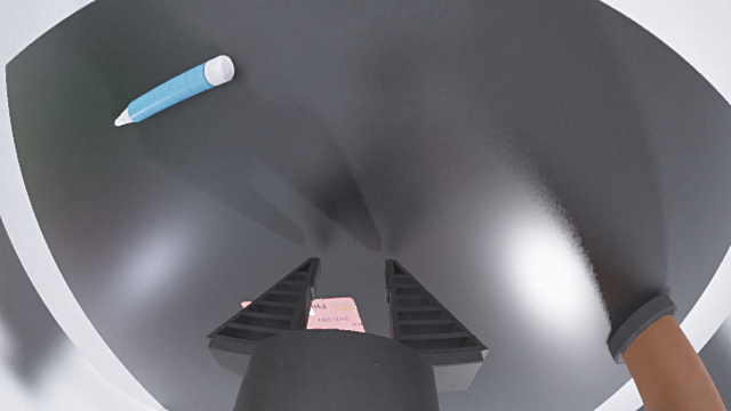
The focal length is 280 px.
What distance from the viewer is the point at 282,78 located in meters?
0.116

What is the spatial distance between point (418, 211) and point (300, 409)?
108 mm

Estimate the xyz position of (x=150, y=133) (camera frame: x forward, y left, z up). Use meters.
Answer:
(0.132, 0.129, 0.044)

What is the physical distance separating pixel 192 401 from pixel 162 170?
1.476 feet

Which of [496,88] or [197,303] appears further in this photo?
[197,303]

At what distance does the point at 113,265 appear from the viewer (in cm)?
19.6

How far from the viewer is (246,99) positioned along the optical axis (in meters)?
0.122

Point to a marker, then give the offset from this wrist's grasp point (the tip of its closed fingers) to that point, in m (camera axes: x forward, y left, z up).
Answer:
[178,89], offset (-0.041, 0.083, 0.088)

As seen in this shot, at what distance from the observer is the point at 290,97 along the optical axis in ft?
0.395

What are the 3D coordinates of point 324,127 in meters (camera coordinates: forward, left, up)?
(0.126, 0.019, 0.036)

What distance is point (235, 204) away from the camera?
149 millimetres

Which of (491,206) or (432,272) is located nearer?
(491,206)

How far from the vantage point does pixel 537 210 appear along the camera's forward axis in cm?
13.5

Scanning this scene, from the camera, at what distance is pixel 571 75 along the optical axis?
101 mm

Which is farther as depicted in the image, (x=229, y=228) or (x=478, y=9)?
(x=229, y=228)

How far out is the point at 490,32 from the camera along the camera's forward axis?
0.099 m

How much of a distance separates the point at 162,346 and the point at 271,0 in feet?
1.207
